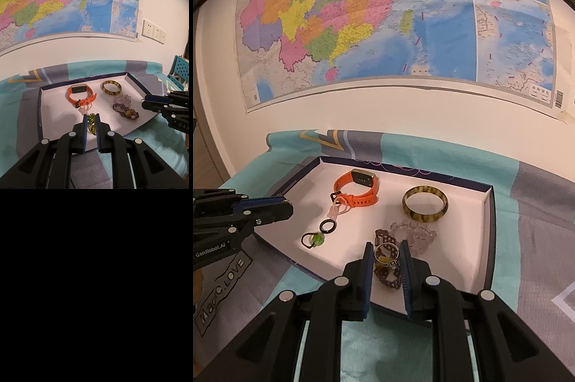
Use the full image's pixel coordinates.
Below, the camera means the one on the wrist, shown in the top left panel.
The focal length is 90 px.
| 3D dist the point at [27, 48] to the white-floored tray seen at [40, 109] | 20.7 cm. |
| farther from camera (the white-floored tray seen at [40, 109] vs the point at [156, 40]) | The point at [156, 40]. |
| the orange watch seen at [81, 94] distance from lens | 24.3 cm. |
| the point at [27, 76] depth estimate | 24.1 cm. |
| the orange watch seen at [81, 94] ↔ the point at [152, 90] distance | 26.6 cm. |
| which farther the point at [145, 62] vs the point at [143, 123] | The point at [145, 62]. |
